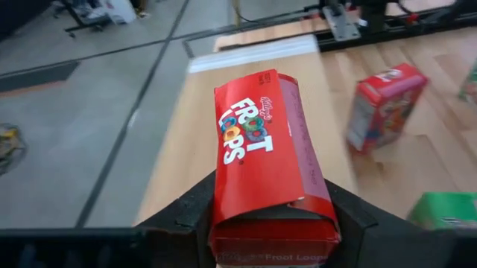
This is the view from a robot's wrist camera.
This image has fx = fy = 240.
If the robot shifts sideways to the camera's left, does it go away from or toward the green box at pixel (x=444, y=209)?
away from
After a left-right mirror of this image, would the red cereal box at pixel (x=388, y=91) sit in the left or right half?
left
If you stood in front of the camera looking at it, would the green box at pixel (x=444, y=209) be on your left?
yes
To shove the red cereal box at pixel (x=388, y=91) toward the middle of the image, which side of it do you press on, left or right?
right
